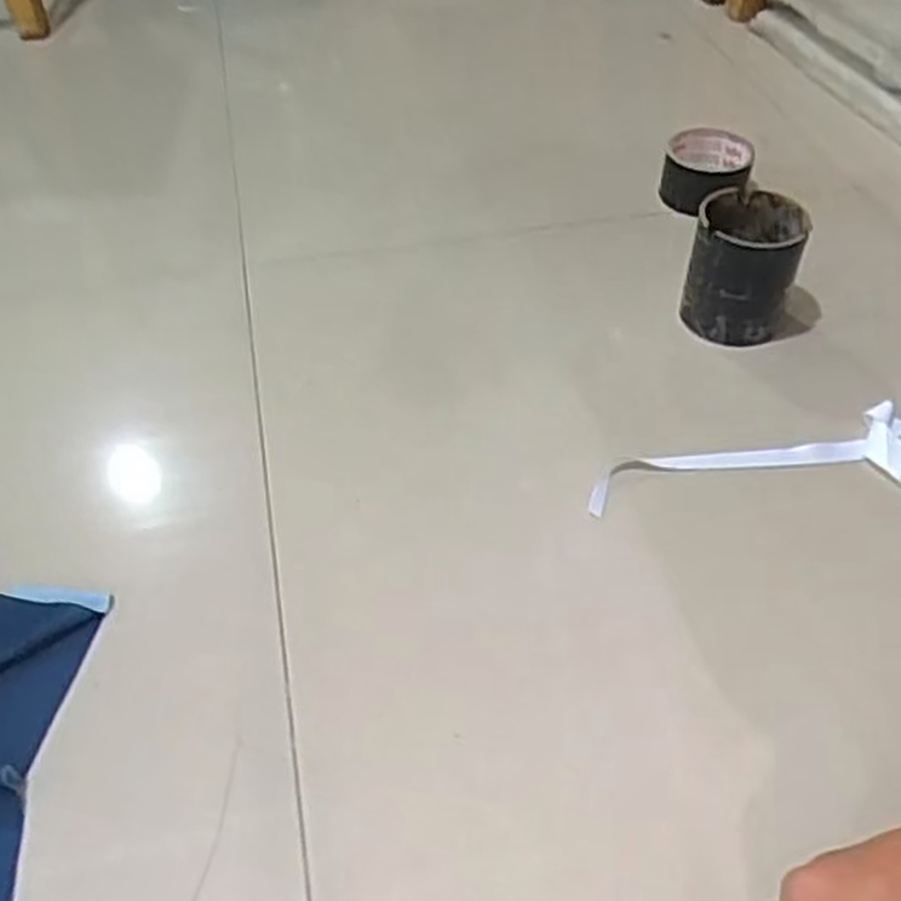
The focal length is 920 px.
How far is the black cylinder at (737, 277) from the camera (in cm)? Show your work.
Edges: (765, 189), (714, 343)
Physical span ≈ 13.1 cm
Apparent span = √((765 - 714)² + (343 - 189)²) = 162 px
Depth = focal length · physical span / apparent span = 920 · 13.1 / 162 = 74.4 cm
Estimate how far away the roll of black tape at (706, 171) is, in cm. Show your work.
Edges: (661, 171), (751, 171)
Physical span ≈ 8.6 cm
Apparent span = 751 - 661 = 90 px
Depth = focal length · physical span / apparent span = 920 · 8.6 / 90 = 87.9 cm
